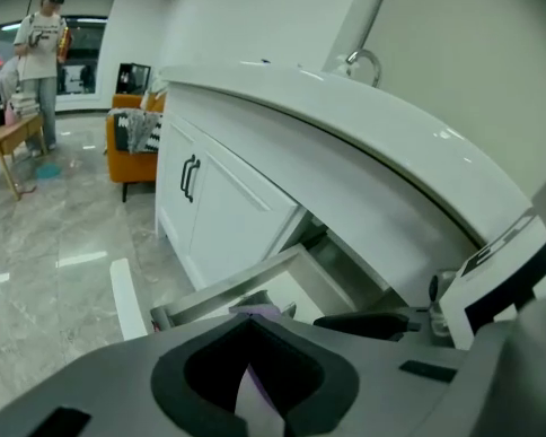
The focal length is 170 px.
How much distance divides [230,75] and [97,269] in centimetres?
87.9

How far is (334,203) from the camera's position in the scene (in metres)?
0.193

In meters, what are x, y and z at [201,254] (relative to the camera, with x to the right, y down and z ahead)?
(-0.202, 0.102, 0.449)

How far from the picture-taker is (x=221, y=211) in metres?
0.344

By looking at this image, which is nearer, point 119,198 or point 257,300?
point 257,300

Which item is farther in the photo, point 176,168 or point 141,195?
point 141,195

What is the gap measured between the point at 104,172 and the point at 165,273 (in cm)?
112.3

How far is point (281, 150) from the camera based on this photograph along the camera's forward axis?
22.7 centimetres

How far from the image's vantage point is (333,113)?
0.462 feet

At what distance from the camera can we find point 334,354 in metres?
0.054

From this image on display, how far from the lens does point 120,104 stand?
4.405ft

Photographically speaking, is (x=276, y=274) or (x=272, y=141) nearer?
(x=272, y=141)

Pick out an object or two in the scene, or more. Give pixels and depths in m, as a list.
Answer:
- handle (192, 180): 0.406 m

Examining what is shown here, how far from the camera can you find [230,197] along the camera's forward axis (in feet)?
1.033

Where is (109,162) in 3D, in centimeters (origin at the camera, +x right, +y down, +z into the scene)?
(-88.5, -33.7, 67.6)

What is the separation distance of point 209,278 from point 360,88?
1.634 ft

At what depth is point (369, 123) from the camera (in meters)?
0.124

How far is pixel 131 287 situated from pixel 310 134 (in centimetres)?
23.1
